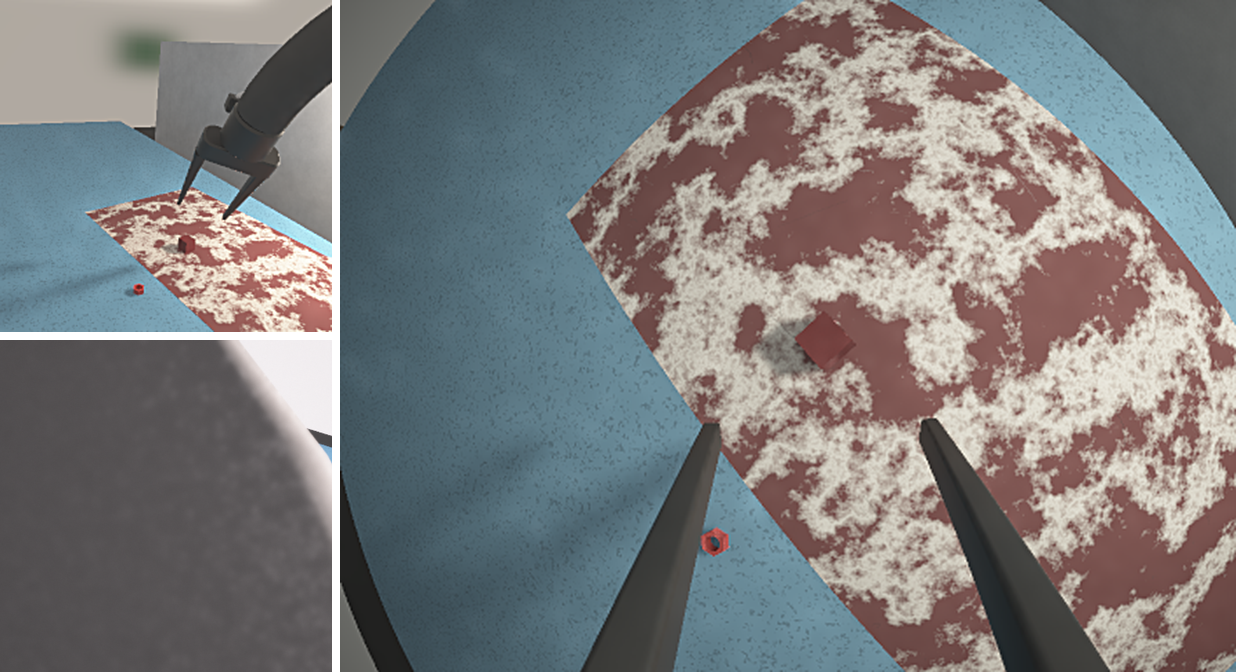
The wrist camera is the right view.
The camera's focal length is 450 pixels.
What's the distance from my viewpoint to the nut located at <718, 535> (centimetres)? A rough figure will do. Roughly 27 cm from the viewpoint.
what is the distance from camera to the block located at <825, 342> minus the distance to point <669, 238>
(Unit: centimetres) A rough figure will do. -6 cm, approximately.
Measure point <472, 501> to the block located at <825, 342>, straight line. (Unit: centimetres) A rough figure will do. My estimate is 39 cm.
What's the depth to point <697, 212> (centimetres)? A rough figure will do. Somewhere near 31 cm.
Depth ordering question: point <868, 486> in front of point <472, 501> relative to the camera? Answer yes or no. yes
